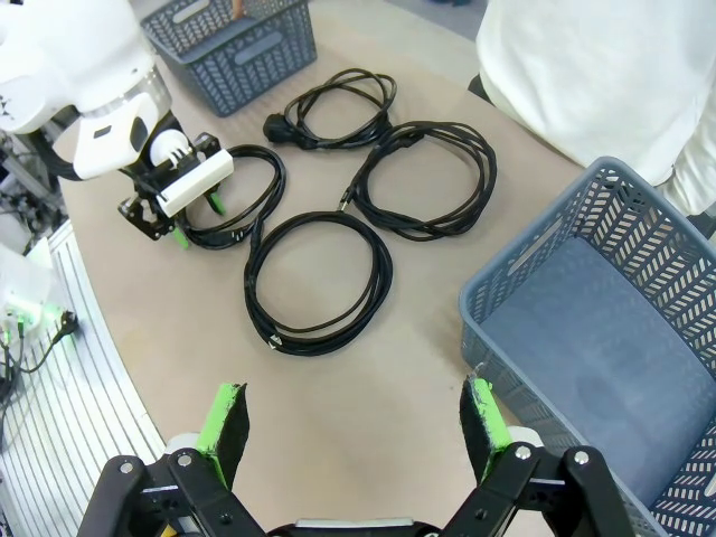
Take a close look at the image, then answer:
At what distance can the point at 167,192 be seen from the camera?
1.034 feet

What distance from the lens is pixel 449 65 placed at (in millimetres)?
1865

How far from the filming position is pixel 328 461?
36.4 centimetres

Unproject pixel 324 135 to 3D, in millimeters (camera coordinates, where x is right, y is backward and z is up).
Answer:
(-45, -535, 195)

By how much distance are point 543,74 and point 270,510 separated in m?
0.585

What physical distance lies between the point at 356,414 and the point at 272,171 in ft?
1.081

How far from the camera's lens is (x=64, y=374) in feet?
1.962

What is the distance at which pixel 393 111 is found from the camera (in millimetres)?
538

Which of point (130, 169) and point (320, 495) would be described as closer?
point (130, 169)

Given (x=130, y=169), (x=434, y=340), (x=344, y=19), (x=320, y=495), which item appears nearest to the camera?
(x=130, y=169)

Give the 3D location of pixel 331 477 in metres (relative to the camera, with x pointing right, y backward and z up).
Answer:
(-0.025, -0.358, -0.193)

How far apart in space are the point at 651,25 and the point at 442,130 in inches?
11.77

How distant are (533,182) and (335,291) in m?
0.276

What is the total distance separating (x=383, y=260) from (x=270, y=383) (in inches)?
6.94

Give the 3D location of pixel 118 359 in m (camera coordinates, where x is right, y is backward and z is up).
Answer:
(-0.404, -0.592, -0.140)

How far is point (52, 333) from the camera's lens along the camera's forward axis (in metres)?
0.636

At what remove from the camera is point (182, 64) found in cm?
47.0

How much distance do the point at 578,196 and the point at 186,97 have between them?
25.30 inches

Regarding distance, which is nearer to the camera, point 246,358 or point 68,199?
point 246,358

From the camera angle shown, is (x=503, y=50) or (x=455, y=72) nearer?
(x=503, y=50)

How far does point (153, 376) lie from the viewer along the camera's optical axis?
426 millimetres

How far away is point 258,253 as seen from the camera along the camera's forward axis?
45.8 cm

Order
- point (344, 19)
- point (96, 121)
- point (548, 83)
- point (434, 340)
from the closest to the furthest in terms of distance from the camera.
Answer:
point (96, 121), point (434, 340), point (548, 83), point (344, 19)
